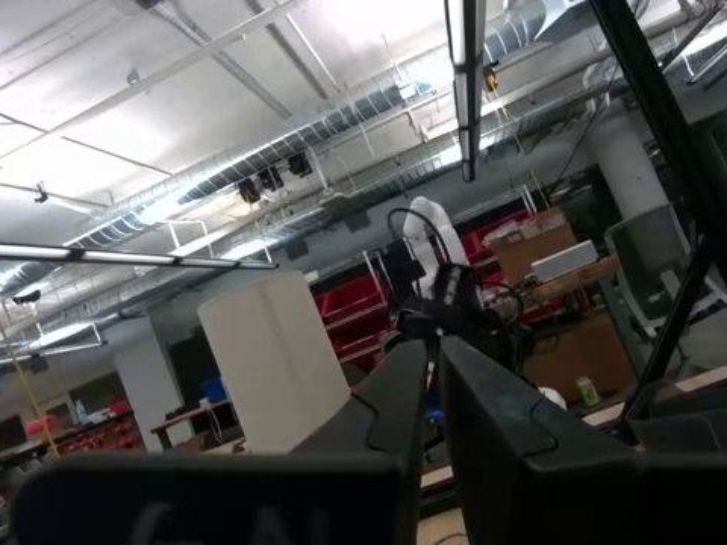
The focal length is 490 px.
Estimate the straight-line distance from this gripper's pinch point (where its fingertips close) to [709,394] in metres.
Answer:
0.719

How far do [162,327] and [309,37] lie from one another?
11.080ft

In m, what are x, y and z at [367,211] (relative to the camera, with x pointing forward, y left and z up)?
(5.321, -0.049, 0.661)

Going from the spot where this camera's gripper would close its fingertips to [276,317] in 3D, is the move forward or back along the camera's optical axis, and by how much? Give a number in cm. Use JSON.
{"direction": "forward", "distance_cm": 53.6}

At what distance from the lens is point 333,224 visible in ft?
17.482

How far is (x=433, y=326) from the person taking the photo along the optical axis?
1.899ft

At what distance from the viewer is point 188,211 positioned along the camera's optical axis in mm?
5123

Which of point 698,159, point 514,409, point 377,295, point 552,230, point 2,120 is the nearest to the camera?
point 514,409

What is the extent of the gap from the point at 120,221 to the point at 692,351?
4674 mm

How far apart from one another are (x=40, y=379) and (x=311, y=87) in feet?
13.078

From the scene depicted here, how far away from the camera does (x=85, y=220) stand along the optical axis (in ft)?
14.936

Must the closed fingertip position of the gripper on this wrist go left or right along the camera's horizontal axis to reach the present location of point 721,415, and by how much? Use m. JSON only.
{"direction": "right", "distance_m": 0.343}

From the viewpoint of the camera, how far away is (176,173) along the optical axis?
4.471 m

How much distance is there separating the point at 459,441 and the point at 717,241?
0.726 metres

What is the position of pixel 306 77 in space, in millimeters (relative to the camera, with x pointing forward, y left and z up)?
(3870, 437, 1519)

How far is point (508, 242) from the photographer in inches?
100.49

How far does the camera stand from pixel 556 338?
231.5cm

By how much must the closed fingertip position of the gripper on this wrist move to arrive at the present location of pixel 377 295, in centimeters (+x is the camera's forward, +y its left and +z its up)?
(450.3, -12.5, -20.0)

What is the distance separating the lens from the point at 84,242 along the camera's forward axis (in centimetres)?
470.7

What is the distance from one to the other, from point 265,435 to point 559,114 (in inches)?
207.93

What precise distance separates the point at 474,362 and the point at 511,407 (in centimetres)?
1.9

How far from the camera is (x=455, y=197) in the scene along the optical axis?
16.843 feet

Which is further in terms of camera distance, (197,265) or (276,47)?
(197,265)

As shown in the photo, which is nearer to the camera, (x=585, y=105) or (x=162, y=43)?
(x=162, y=43)

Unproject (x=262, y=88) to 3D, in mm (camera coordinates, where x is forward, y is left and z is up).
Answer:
(3827, 767, 1413)

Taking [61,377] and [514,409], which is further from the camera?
[61,377]

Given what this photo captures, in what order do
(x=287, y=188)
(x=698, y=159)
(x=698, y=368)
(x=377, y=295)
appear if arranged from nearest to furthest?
(x=698, y=159)
(x=698, y=368)
(x=377, y=295)
(x=287, y=188)
